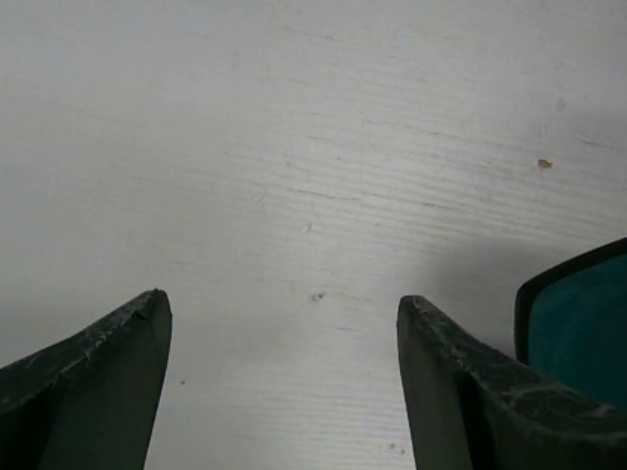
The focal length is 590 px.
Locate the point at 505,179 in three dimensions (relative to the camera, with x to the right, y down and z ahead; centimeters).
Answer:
(8.5, -2.5, 26.3)

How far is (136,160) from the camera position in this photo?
0.765 ft

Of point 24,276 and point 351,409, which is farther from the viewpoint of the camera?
point 351,409

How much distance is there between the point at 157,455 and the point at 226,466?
28 mm

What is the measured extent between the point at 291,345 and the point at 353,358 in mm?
27

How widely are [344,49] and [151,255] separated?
11.8 cm

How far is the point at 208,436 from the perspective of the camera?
0.765 feet

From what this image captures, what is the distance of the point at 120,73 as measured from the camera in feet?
0.766

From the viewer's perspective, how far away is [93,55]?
0.232 m

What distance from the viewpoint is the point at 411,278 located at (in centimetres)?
25.2

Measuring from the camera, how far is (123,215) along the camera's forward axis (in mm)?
231

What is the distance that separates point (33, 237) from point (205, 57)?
0.099 meters

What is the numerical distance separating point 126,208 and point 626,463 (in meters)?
0.213

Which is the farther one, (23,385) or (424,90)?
(424,90)

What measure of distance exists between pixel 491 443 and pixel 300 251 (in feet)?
0.568

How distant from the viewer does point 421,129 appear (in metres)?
0.256

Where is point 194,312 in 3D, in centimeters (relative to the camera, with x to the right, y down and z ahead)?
(-4.8, 3.1, 23.4)

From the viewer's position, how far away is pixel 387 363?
0.248 m

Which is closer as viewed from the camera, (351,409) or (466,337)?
(466,337)

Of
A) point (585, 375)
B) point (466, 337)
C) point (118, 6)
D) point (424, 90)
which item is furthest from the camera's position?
point (424, 90)

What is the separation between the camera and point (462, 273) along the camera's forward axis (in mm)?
257

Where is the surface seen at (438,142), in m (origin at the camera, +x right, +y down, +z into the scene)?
(0.054, -0.040, 0.257)

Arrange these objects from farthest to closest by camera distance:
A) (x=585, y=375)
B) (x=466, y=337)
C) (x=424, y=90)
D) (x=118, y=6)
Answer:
(x=424, y=90), (x=118, y=6), (x=585, y=375), (x=466, y=337)
